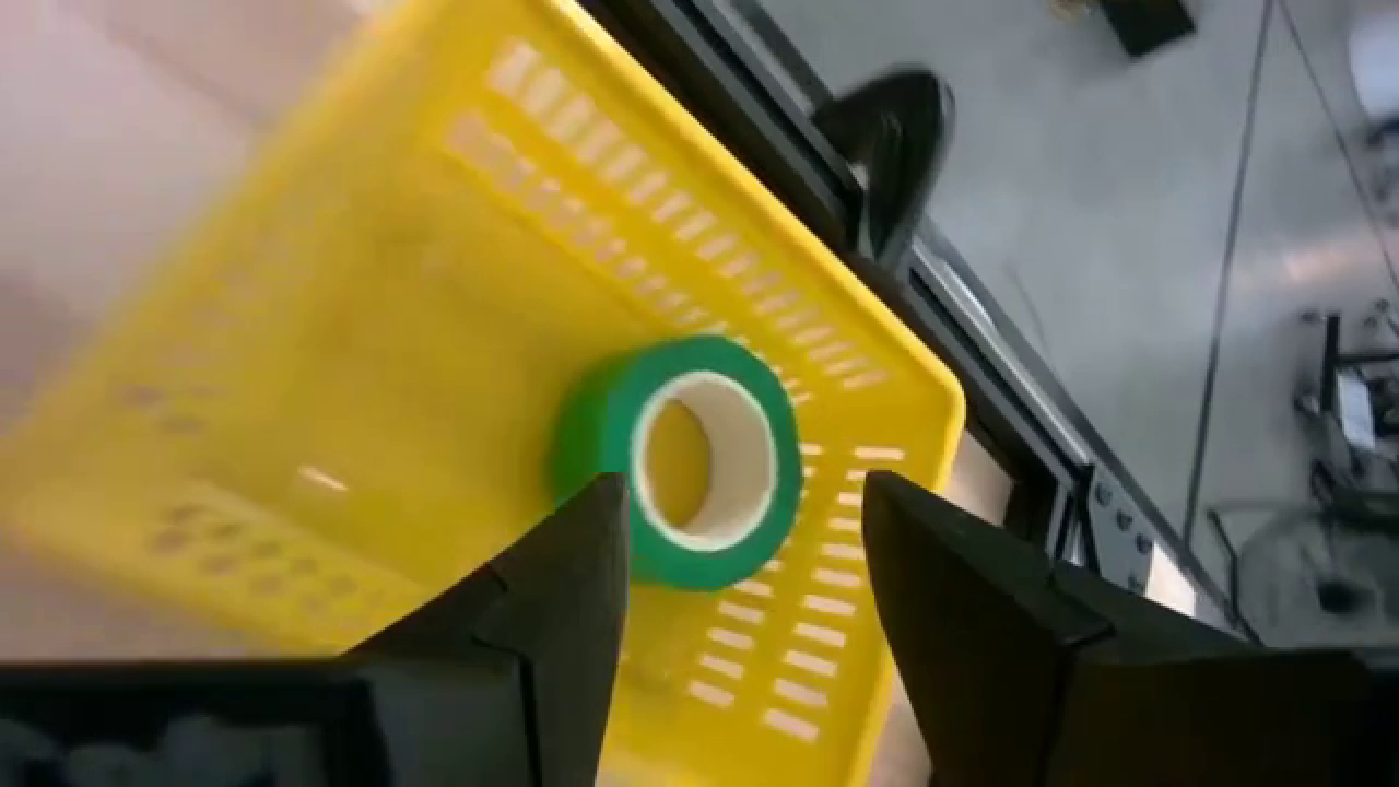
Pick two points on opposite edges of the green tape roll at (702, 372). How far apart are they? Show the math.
True size ≈ 6.5 cm
Edge pixels: (601, 366), (775, 550)
Size in pixels = √((775 - 601)² + (550 - 366)²) = 253 px
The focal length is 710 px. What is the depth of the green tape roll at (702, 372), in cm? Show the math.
Distance from the camera = focal length · true size / size in pixels = 710 · 6.5 / 253 = 18.2 cm
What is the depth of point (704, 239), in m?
0.167
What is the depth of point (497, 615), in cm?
6.4
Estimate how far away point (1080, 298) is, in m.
2.176
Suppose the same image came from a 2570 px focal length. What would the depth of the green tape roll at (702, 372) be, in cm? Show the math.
Distance from the camera = focal length · true size / size in pixels = 2570 · 6.5 / 253 = 66.0 cm
